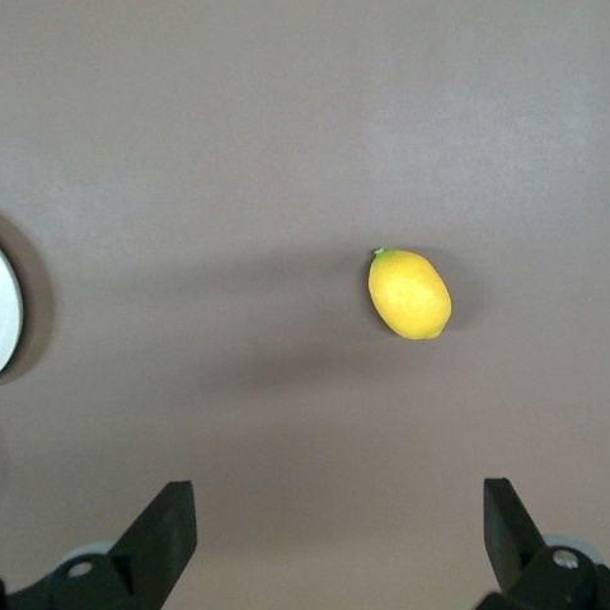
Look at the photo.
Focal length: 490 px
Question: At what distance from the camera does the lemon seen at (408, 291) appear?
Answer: The lemon seen at (408, 291) sits about 42 centimeters away.

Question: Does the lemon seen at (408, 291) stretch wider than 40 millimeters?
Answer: Yes

